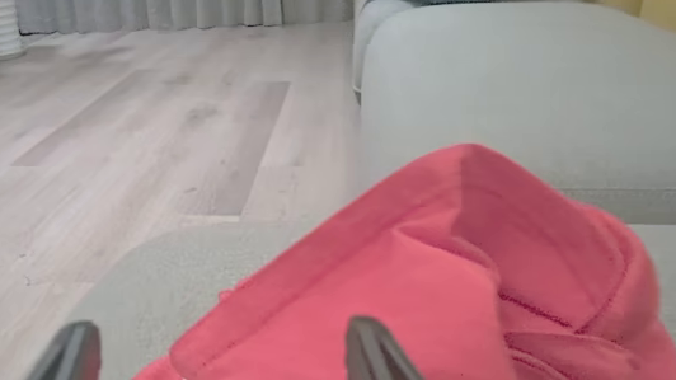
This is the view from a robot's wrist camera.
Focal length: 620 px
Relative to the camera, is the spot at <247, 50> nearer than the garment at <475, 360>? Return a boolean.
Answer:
False
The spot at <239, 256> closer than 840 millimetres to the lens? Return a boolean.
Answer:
True
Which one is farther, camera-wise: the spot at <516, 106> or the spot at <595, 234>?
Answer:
The spot at <516, 106>
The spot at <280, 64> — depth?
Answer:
2783 millimetres
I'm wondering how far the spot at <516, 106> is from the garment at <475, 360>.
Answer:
654 millimetres
